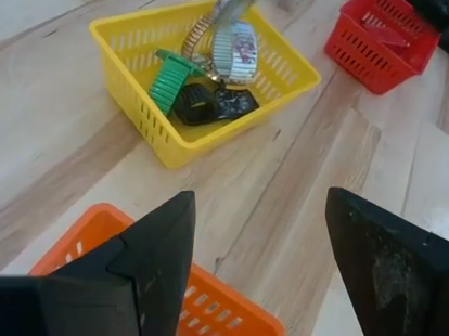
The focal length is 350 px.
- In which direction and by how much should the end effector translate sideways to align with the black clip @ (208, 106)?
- Left 30 mm
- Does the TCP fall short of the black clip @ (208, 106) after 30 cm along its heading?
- No
